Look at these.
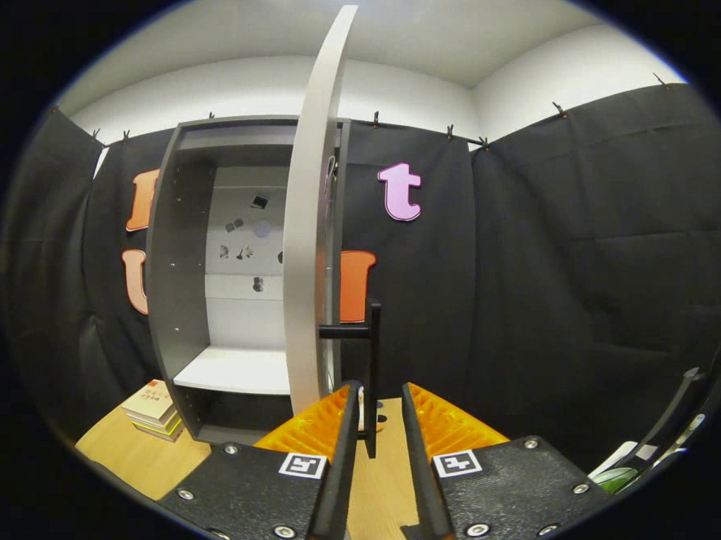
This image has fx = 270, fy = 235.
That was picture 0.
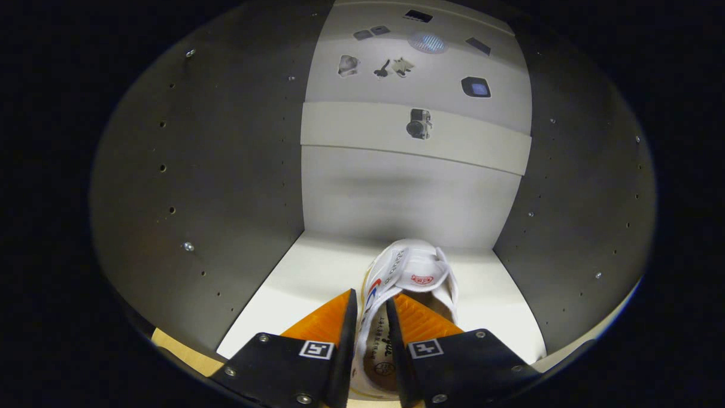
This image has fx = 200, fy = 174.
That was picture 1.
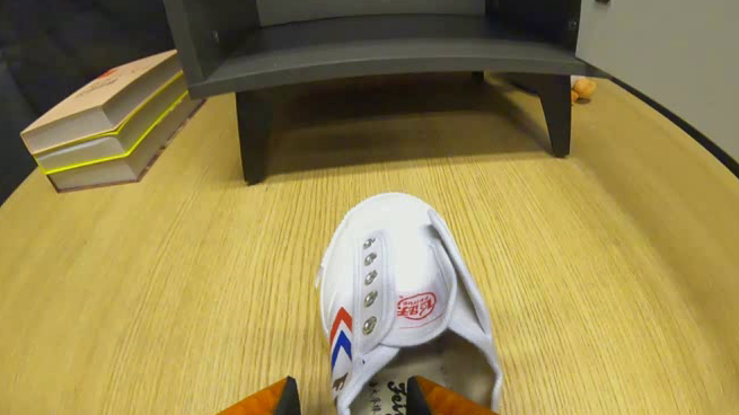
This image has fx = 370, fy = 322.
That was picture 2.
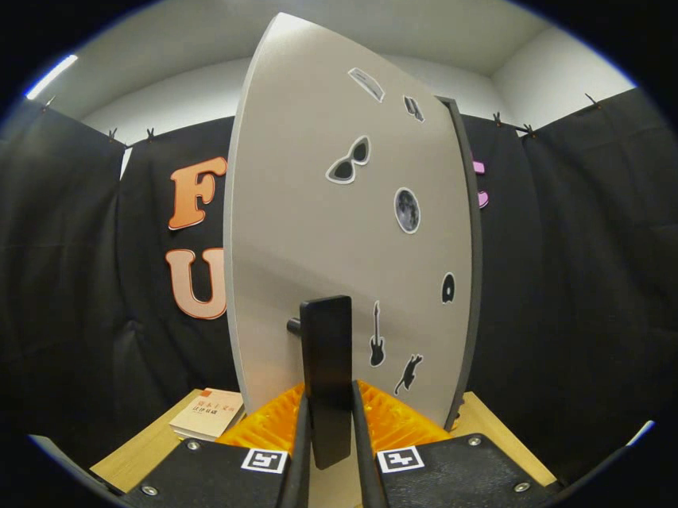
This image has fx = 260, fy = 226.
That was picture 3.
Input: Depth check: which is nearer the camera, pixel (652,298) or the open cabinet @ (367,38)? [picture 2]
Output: pixel (652,298)
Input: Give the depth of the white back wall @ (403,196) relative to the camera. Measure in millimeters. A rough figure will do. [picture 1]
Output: 281 mm
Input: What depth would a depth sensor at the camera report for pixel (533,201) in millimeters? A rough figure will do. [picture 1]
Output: 200 mm
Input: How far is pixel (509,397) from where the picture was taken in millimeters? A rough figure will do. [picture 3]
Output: 785 mm
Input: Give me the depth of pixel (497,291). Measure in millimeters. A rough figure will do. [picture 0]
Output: 1018 mm
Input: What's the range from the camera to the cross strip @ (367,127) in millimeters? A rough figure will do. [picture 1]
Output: 250 mm
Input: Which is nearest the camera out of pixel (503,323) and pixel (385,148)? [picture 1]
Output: pixel (503,323)
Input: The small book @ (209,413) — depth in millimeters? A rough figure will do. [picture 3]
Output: 493 mm
